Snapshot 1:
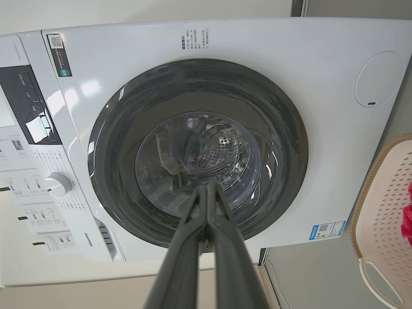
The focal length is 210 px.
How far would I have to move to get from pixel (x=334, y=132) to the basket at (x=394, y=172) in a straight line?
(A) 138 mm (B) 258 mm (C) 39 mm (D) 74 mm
(A)
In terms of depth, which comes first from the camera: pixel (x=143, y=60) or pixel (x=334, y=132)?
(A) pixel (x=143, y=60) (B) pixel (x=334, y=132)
(A)
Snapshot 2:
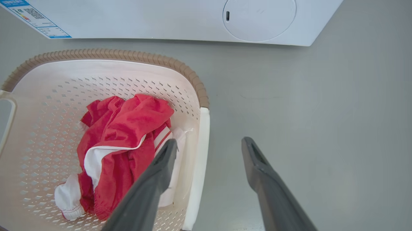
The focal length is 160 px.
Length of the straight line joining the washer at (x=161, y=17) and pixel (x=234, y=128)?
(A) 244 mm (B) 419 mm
(A)
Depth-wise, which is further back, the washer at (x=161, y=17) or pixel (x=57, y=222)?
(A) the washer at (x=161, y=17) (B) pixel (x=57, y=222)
(A)
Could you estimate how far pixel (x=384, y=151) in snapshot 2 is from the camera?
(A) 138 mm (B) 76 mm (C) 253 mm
(C)
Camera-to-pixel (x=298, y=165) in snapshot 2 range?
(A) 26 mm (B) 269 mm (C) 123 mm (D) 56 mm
(B)
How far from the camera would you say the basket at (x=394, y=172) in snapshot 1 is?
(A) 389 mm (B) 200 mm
(A)
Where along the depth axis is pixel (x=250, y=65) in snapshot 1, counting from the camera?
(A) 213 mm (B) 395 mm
(B)
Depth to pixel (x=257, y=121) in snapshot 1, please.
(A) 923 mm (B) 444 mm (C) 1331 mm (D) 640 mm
(B)
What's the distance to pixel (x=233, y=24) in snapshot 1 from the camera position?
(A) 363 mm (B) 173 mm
(A)
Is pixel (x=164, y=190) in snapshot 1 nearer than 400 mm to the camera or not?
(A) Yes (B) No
(B)
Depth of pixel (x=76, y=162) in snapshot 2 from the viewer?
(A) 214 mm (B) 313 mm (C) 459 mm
(B)
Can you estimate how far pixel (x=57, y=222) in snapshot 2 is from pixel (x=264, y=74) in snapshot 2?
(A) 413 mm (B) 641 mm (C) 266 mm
(A)
